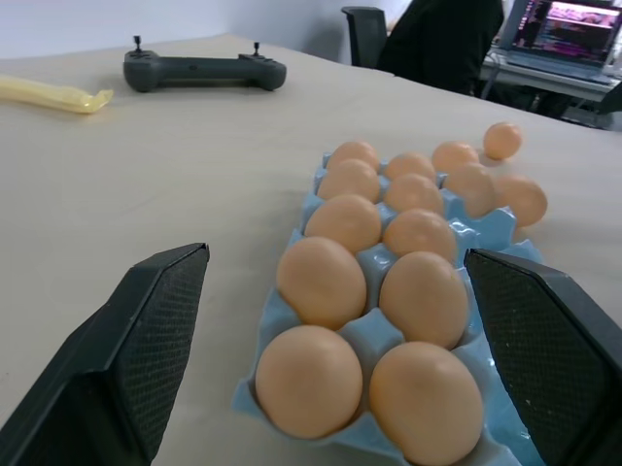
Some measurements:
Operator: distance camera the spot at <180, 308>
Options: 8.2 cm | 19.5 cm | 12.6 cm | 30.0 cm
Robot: 8.2 cm
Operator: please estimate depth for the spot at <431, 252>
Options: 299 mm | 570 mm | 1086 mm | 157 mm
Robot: 157 mm
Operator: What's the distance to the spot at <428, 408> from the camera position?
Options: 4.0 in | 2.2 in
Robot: 4.0 in
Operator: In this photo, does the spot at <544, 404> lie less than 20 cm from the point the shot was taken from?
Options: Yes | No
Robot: Yes
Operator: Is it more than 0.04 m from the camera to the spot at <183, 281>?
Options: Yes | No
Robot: Yes
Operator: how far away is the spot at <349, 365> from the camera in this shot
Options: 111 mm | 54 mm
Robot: 111 mm
